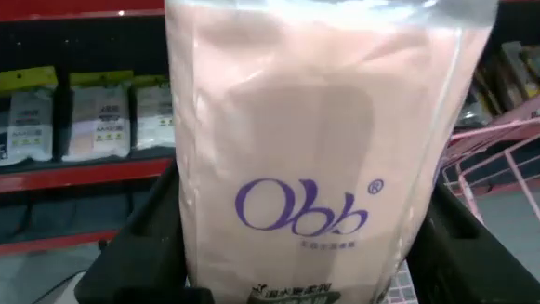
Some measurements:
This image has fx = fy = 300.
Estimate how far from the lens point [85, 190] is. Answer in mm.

approximately 971 mm

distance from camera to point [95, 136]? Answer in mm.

approximately 628 mm

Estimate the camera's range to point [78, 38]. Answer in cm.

approximately 70.9 cm

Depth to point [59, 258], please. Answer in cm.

approximately 97.9 cm

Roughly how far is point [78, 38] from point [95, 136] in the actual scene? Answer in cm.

approximately 26.2 cm

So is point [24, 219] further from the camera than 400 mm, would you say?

yes

